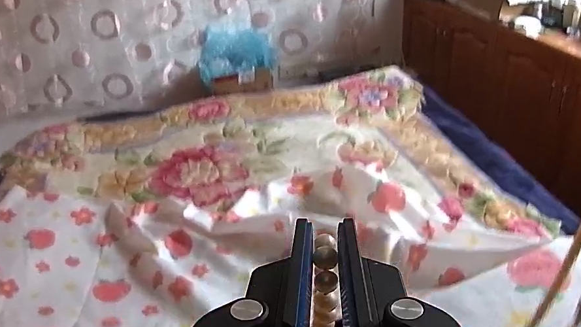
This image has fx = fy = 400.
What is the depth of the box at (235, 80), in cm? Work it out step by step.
True span: about 28.4 cm
Edges: (212, 82), (273, 78)
Span in pixels = sqrt((273 - 212)^2 + (82 - 78)^2) = 61 px
Depth = focal length * true span / span in pixels = 400 * 28.4 / 61 = 186.2 cm
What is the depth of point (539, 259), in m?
0.402
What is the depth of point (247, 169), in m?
1.050
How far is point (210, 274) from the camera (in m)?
0.720
